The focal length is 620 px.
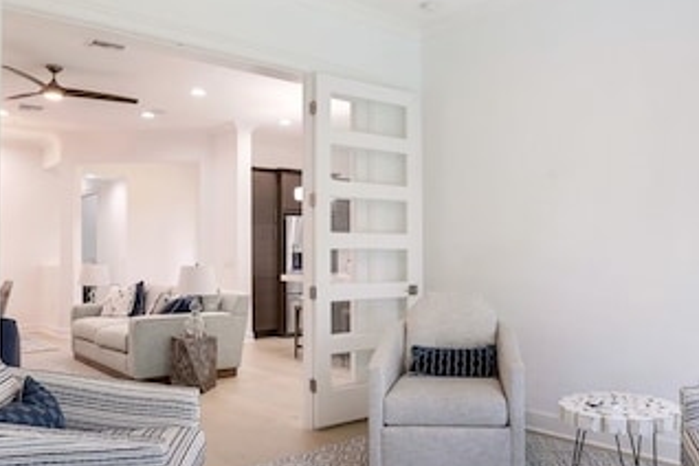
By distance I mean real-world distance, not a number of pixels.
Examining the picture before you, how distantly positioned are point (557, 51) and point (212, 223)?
539cm

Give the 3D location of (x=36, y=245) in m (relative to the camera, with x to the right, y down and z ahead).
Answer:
(-4.40, 0.19, 9.42)

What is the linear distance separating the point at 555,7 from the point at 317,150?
1.78 m

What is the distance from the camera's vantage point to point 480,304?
352 cm

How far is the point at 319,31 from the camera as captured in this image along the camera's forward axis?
4.28 m

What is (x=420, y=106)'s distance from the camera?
15.6 ft

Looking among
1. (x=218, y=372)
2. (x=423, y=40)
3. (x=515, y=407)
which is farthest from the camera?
(x=218, y=372)

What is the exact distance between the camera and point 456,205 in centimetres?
450

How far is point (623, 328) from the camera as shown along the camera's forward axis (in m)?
3.44

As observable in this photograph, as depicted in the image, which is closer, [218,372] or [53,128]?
[218,372]

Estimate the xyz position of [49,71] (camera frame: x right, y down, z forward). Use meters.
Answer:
(-2.57, -1.40, 5.78)

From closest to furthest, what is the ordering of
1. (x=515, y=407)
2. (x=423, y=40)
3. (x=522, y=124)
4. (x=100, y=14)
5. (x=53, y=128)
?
(x=515, y=407) < (x=100, y=14) < (x=522, y=124) < (x=423, y=40) < (x=53, y=128)

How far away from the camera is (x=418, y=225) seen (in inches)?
184

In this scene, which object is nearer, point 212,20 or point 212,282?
point 212,20

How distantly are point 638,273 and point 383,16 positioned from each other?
2.54 m

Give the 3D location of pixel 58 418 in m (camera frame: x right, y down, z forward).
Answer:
(-0.99, 0.65, 2.26)

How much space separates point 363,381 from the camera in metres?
4.36

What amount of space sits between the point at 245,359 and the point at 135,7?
432 cm

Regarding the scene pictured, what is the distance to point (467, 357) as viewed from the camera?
3354 millimetres

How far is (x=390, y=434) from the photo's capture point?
292 cm

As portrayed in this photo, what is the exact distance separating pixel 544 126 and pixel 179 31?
7.45 ft

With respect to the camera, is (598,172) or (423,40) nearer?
(598,172)

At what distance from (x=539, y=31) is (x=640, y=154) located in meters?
1.12
